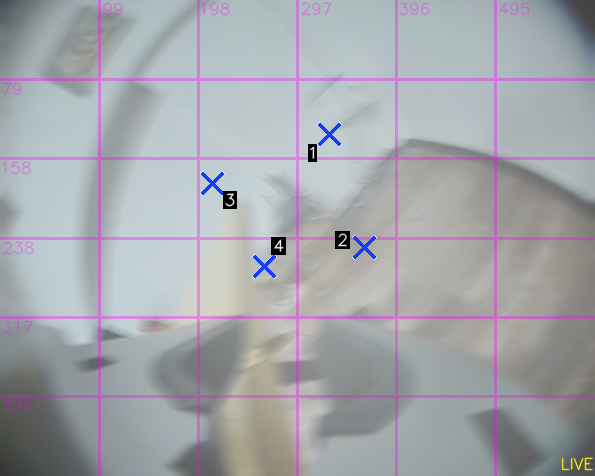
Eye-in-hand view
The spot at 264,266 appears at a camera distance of 976 mm.
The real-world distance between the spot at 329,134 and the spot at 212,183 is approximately 706 mm.
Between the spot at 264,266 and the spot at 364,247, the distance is 599 mm.
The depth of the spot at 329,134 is 782 mm.
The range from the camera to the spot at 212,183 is 805 mm.
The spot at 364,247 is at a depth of 857 mm.
